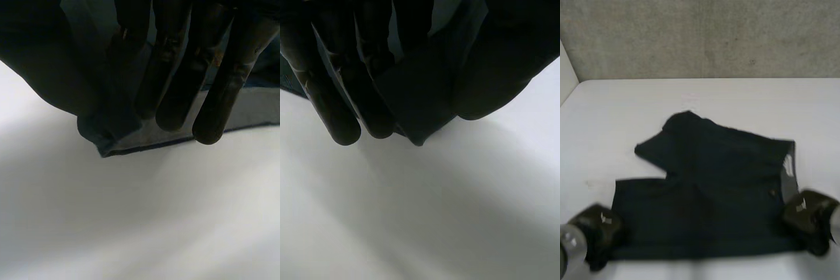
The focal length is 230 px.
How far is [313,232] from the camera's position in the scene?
326mm

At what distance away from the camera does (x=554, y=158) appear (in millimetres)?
322

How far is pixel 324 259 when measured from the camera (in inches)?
12.45

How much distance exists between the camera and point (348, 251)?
31.6 cm

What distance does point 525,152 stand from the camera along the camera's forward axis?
0.326 m

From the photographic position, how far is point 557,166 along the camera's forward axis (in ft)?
1.048

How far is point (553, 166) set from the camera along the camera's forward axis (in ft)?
1.048

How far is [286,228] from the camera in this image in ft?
1.082
